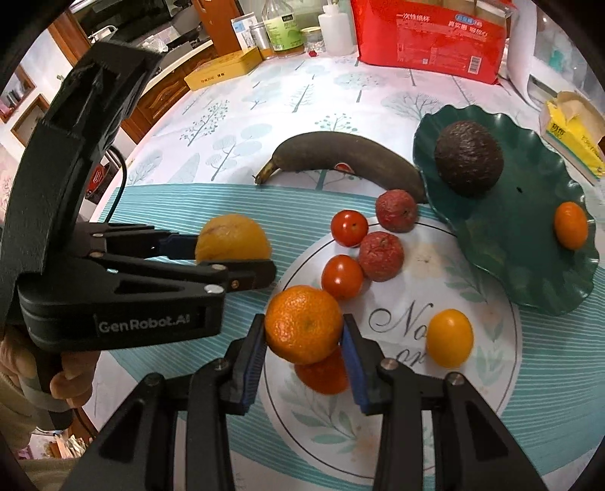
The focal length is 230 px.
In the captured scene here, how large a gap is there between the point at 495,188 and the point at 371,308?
166 millimetres

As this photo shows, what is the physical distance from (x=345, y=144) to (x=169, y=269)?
16.1 centimetres

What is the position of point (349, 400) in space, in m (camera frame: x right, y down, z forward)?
(0.030, 0.091, 0.129)

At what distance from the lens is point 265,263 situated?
139mm

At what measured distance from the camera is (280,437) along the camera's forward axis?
0.13m

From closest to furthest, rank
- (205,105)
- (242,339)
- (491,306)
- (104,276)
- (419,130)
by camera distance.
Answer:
(104,276) < (242,339) < (491,306) < (419,130) < (205,105)

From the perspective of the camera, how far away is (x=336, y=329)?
10.9 centimetres

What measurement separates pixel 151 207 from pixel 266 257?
8.55 inches

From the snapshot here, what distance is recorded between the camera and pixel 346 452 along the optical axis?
11.3cm

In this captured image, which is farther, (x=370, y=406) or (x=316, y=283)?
(x=316, y=283)

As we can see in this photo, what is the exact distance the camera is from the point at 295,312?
0.349 ft

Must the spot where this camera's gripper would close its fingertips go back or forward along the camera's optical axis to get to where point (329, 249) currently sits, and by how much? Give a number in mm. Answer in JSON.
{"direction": "forward", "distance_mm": 45}

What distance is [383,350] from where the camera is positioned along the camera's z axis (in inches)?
5.38

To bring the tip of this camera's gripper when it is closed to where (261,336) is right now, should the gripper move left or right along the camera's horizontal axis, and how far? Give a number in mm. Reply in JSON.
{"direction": "left", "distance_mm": 21}

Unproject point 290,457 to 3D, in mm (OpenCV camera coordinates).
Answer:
(-9, 139, 118)

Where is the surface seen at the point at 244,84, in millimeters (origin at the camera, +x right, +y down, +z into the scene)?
(-118, -349, 351)

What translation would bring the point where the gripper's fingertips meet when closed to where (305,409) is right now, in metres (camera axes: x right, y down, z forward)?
(0.000, 0.064, 0.003)

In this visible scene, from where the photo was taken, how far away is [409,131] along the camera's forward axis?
207 millimetres

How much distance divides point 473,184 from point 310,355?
0.532 feet

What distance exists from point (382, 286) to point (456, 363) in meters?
0.07

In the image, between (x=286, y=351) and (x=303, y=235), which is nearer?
(x=286, y=351)

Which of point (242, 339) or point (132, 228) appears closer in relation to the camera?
point (242, 339)

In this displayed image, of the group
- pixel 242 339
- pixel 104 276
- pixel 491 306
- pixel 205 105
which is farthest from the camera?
pixel 205 105

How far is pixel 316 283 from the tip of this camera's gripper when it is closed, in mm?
42

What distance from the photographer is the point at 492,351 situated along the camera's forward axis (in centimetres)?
11.4

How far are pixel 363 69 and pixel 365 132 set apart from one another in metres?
0.21

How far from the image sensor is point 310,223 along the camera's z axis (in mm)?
186
